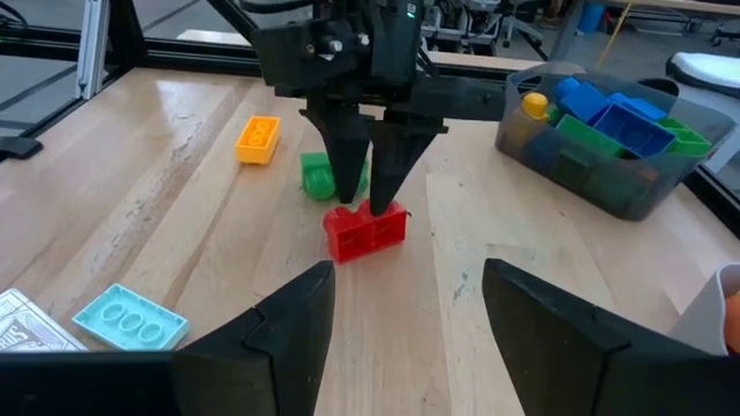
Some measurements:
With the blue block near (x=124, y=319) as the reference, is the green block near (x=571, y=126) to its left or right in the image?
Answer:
right
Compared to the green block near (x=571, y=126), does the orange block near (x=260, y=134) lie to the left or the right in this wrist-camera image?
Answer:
left
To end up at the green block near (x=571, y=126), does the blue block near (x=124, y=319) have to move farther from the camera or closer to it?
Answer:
farther
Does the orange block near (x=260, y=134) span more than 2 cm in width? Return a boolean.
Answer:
true
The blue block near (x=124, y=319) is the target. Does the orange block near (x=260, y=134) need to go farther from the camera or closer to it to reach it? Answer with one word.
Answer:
closer
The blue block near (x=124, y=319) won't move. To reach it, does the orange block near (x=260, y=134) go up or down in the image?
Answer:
down
